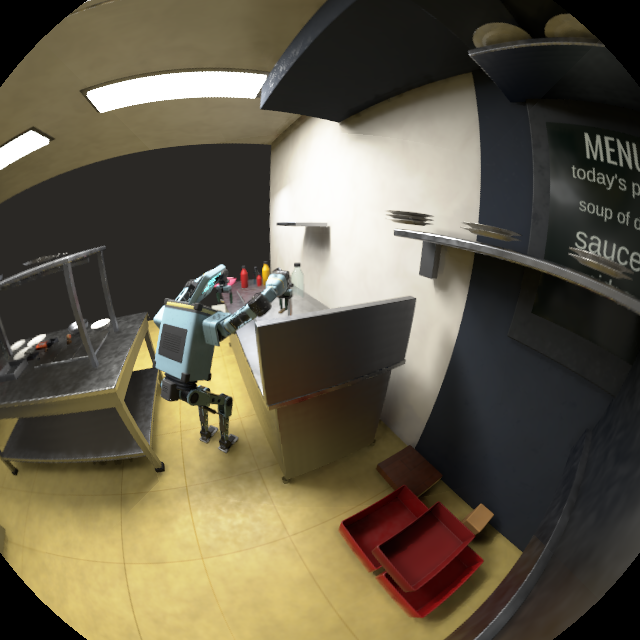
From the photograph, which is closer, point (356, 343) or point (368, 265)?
point (356, 343)

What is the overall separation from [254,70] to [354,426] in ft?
10.037

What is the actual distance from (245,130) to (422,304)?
11.629ft

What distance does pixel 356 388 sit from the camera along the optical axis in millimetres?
1343

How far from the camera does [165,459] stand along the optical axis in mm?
1448

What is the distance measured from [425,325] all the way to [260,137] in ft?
12.711

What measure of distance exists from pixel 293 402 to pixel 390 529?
3.698 feet

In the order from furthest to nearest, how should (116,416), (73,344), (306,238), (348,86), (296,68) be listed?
(306,238)
(116,416)
(73,344)
(348,86)
(296,68)

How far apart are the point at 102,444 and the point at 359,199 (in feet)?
9.682

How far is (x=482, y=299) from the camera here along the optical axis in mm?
1048

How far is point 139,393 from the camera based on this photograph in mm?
1779

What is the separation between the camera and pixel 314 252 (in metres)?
2.693

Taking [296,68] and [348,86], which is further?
[348,86]

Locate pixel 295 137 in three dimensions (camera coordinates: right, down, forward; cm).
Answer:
(-33.5, -249.7, 258.6)

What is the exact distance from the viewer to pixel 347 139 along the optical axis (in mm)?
1723

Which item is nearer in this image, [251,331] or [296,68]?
[296,68]

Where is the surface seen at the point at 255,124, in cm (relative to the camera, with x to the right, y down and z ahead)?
(-92.4, -280.2, 252.3)

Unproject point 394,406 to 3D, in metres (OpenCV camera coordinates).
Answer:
(0.630, 0.732, 1.861)

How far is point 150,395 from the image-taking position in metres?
1.785

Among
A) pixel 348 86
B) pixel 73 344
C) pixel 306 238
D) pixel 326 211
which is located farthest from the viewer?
pixel 306 238

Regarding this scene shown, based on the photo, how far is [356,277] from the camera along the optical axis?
2.063m

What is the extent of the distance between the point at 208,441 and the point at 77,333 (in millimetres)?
1706

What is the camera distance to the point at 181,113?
1.740m
